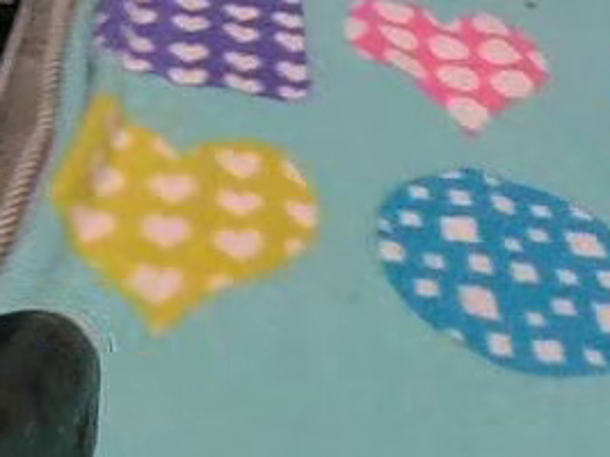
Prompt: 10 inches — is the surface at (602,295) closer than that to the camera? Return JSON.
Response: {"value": false}

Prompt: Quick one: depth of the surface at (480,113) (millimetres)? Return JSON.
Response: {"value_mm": 506}

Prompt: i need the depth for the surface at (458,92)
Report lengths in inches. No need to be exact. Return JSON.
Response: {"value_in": 20}

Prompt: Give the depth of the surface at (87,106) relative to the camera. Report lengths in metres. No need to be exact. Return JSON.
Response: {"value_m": 0.42}

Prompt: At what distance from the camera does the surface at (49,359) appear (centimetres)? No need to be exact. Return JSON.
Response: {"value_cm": 9}

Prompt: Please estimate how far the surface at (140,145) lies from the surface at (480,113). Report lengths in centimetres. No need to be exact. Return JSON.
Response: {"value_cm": 19}

